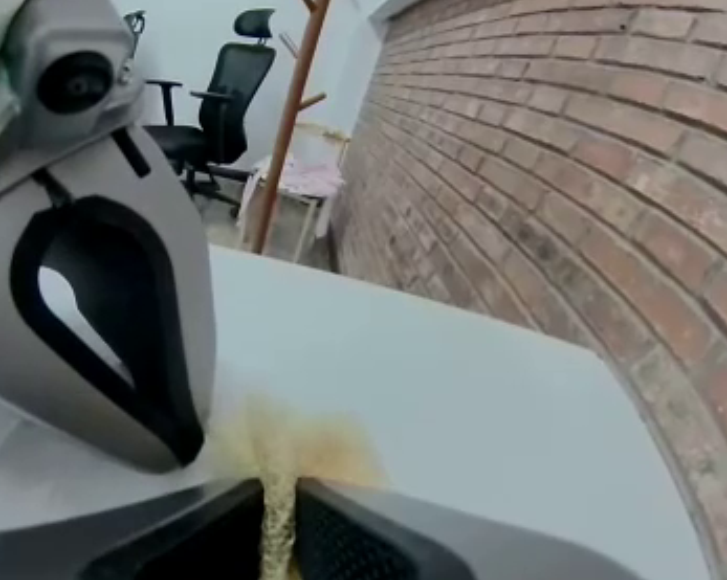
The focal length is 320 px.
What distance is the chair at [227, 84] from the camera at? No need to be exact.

about 155 centimeters

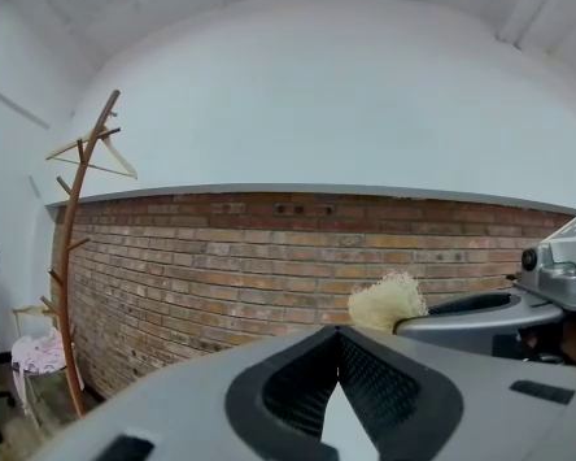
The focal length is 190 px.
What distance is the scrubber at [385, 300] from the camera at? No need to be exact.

about 11 centimeters

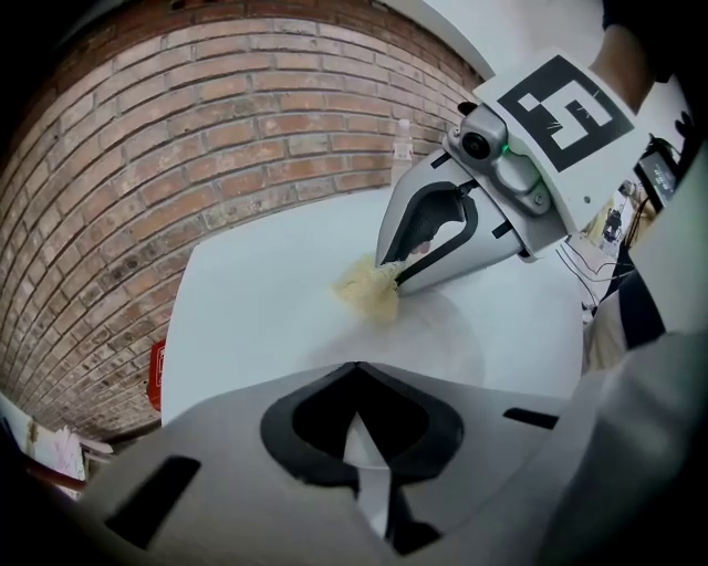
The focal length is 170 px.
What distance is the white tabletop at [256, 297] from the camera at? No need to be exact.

about 17 centimeters

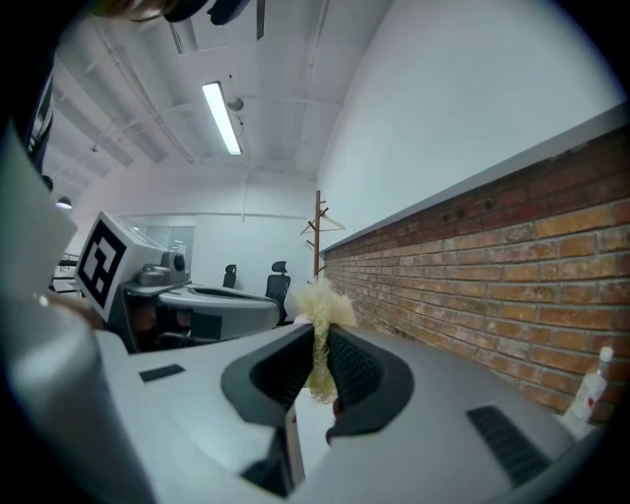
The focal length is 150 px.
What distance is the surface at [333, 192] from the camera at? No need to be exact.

about 173 centimeters

